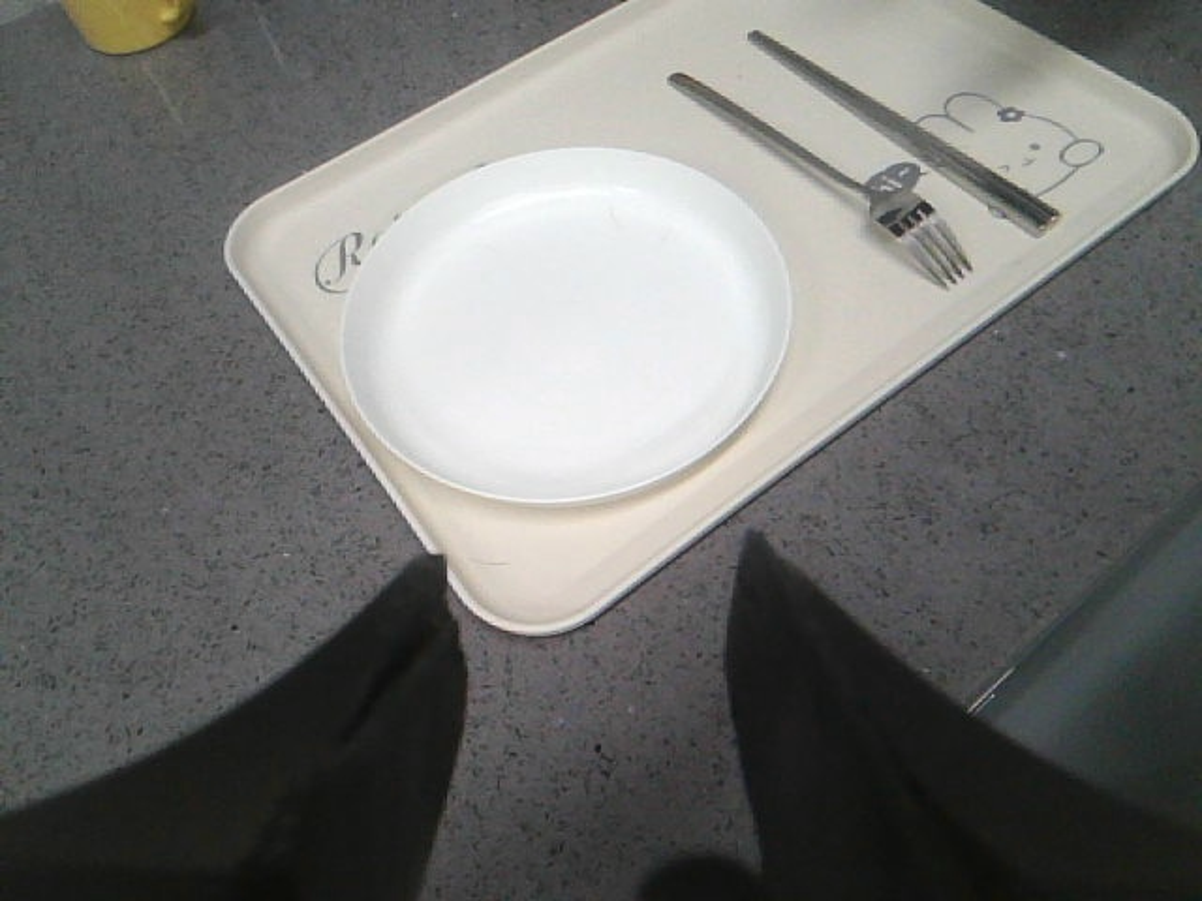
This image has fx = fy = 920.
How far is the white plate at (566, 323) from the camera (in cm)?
37.6
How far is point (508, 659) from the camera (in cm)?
31.5
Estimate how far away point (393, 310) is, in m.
0.399
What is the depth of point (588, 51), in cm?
49.1
